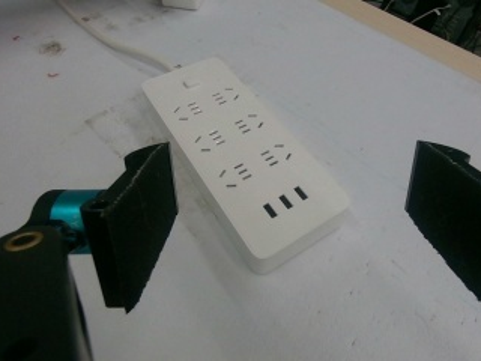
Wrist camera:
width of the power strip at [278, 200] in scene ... 84 millimeters
